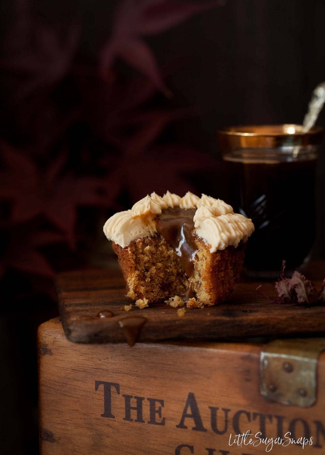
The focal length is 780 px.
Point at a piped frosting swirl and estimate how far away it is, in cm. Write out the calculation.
Pixel: (204, 220)
Edge pixels: (108, 220), (252, 224)
Apparent size = √((252 − 108)² + (224 − 220)²) = 144 px
True size ≈ 7.2 cm
Depth = focal length × true size / apparent size = 780 × 7.2 / 144 = 39.0 cm
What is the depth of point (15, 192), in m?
0.454
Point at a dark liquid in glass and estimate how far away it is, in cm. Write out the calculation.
Pixel: (275, 204)
Edge pixels: (270, 149), (278, 272)
Apparent size = √((278 − 270)² + (272 − 149)²) = 123 px
True size ≈ 6.8 cm
Depth = focal length × true size / apparent size = 780 × 6.8 / 123 = 43.1 cm
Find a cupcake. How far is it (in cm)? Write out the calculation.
Pixel: (180, 248)
Edge pixels: (113, 244), (243, 252)
Apparent size = √((243 − 113)² + (252 − 244)²) = 130 px
True size ≈ 6.5 cm
Depth = focal length × true size / apparent size = 780 × 6.5 / 130 = 39.0 cm
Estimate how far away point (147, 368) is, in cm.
37.4
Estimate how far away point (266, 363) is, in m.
0.358
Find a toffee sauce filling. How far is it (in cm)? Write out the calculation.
Pixel: (180, 239)
Edge pixels: (173, 209), (194, 296)
Apparent size = √((194 − 173)² + (296 − 209)²) = 89 px
True size ≈ 4.5 cm
Depth = focal length × true size / apparent size = 780 × 4.5 / 89 = 39.4 cm
